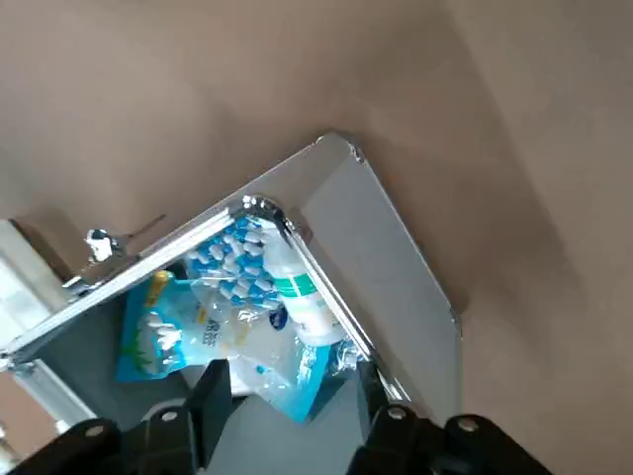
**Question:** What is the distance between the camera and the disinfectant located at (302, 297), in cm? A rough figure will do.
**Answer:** 23

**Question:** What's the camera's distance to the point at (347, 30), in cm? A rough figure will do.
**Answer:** 21

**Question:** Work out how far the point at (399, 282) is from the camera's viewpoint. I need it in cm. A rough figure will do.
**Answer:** 19

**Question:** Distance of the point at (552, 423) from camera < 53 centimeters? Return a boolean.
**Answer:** true

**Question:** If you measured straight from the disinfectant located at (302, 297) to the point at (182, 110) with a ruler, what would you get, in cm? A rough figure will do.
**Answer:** 15

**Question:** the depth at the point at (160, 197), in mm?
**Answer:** 301

